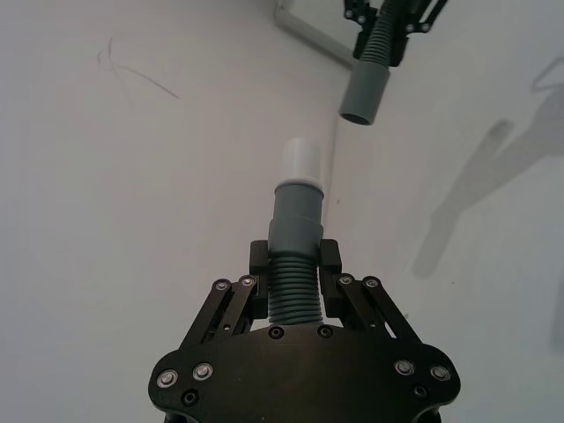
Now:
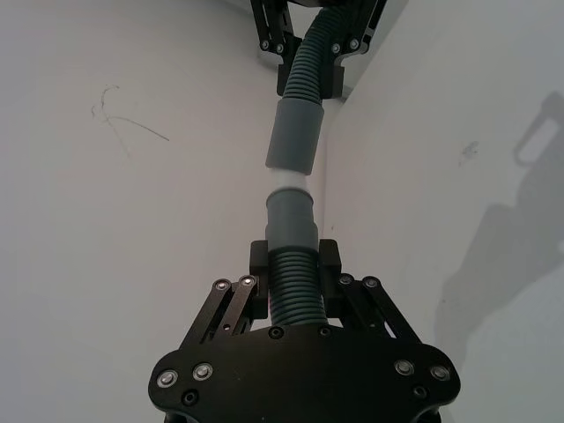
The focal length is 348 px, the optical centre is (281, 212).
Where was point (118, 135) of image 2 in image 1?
[124, 86]
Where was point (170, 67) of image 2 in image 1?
[182, 19]
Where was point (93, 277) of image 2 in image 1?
[93, 230]
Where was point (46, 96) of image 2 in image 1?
[49, 37]
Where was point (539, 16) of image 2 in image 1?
out of view
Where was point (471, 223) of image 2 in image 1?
[491, 206]
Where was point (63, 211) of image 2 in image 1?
[64, 161]
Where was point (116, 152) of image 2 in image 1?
[121, 104]
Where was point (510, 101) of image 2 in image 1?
[546, 82]
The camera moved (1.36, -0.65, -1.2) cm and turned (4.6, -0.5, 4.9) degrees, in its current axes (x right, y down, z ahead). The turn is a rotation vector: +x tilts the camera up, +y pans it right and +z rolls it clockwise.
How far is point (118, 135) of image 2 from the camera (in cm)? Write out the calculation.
In image 1: (124, 86)
Lens distortion: small
Without the rotation = (124, 86) rotated by (-4.6, 0.5, -4.9) degrees = (123, 130)
Disparity in x = 123 - 118 = 5 px, too small to triangulate
Depth by eye ≈ 64.1 cm
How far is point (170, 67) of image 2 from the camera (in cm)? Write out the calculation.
In image 1: (182, 19)
Lens distortion: small
Without the rotation = (182, 19) rotated by (-4.6, 0.5, -4.9) degrees = (175, 63)
Disparity in x = 175 - 170 = 5 px, too small to triangulate
Depth by eye ≈ 80.4 cm
